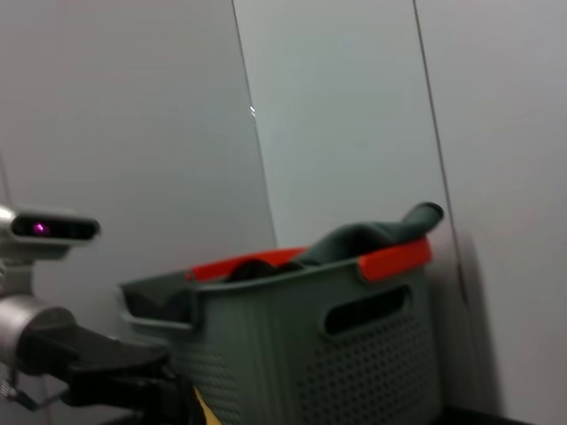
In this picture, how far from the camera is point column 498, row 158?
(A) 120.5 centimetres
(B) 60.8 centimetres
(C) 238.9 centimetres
B
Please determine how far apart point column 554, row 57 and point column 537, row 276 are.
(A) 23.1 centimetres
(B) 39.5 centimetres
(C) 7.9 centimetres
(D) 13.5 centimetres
A
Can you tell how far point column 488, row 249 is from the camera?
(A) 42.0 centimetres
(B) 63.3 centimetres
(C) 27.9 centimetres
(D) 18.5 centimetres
B
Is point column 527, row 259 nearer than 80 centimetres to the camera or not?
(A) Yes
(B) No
A
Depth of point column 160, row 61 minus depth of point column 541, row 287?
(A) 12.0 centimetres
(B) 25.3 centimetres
B
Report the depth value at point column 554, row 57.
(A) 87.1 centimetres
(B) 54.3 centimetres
B
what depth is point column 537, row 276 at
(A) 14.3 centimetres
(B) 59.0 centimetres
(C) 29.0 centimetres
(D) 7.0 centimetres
B
